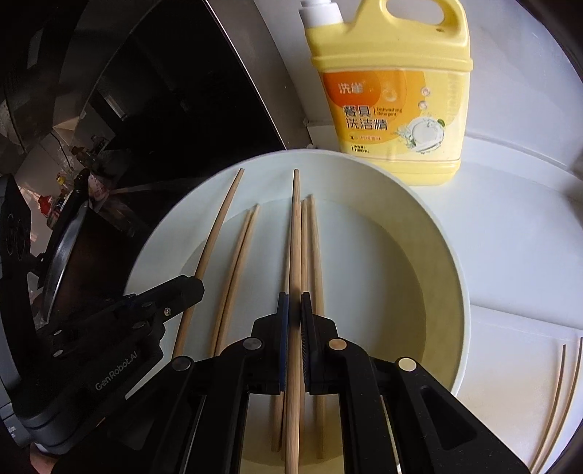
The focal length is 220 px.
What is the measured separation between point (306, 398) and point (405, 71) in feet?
0.836

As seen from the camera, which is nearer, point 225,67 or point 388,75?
point 388,75

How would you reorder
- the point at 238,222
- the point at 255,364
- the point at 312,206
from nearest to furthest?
the point at 255,364 < the point at 312,206 < the point at 238,222

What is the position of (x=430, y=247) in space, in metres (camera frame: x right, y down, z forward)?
(0.089, -0.001, 0.126)

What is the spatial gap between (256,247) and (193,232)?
8.4 centimetres

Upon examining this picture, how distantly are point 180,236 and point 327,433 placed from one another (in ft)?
0.792

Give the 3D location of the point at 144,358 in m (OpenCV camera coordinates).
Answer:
(-0.069, 0.051, 0.077)

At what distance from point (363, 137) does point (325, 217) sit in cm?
8.8

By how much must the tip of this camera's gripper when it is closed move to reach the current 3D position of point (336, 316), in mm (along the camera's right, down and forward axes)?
(33, 16, 37)

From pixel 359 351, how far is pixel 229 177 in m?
0.204

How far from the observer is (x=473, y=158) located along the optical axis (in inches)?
8.06

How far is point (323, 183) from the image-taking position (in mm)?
203

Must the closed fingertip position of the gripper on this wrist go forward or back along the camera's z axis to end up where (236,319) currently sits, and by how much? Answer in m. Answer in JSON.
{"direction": "forward", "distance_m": 0.063}

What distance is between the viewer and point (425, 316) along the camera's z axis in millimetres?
141

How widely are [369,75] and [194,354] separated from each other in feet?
0.948

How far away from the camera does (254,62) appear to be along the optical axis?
0.170 m

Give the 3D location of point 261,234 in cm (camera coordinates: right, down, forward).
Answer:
(-3.3, -1.5, 22.9)

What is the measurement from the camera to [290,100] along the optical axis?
0.797 feet

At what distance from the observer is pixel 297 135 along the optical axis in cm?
27.3

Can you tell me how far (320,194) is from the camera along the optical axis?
0.711ft

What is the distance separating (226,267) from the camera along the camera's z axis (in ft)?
0.735

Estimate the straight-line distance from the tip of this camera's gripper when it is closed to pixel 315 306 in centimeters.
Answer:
4.5

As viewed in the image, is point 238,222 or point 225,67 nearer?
point 225,67

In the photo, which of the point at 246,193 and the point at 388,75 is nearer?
the point at 388,75

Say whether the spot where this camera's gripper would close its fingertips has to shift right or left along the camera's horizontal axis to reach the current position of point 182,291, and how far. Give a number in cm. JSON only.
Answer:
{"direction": "left", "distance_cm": 7.0}

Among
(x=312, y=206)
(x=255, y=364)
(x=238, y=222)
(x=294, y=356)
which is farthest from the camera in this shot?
(x=238, y=222)

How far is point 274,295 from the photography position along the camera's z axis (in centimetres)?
19.2
